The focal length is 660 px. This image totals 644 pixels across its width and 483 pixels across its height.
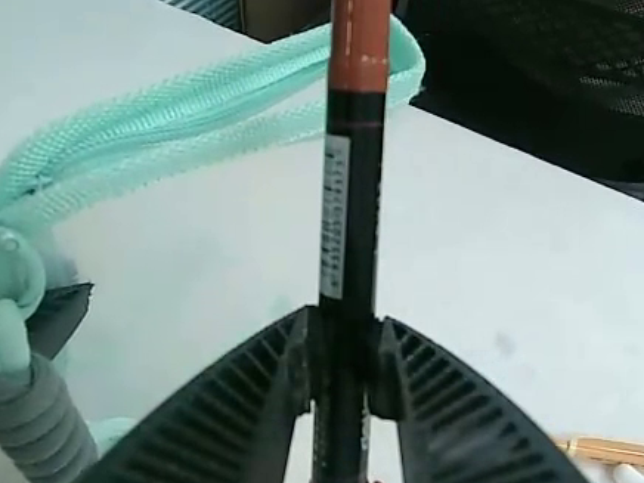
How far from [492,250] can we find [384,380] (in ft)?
1.107

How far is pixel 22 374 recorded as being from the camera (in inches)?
5.58

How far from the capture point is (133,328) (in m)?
0.367

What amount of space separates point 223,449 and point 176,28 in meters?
0.536

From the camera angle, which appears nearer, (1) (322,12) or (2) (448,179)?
(2) (448,179)

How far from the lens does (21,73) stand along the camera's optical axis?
1.668ft

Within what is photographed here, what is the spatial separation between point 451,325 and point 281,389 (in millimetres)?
297

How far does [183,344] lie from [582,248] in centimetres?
26.8

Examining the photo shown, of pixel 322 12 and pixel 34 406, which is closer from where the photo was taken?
pixel 34 406

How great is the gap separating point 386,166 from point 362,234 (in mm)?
374

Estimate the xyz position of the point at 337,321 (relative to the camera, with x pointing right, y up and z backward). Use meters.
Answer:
(0.003, -0.014, -0.117)

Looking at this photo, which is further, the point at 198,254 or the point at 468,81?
the point at 468,81

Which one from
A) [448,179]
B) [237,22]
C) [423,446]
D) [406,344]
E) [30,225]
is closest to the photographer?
[423,446]

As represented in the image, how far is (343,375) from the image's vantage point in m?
0.120

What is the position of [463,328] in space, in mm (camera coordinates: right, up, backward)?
(83, -51, -388)

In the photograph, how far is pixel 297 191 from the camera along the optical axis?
453mm

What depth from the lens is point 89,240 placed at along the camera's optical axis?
406 millimetres

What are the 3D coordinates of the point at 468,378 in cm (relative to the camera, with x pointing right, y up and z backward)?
(2.4, -2.2, -10.6)

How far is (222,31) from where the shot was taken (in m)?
0.576

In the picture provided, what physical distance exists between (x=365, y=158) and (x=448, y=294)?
1.005 feet

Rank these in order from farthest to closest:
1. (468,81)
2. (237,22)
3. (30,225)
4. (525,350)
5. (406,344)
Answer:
(237,22), (468,81), (525,350), (30,225), (406,344)

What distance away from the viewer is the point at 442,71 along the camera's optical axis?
949mm

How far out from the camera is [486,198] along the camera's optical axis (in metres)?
0.468
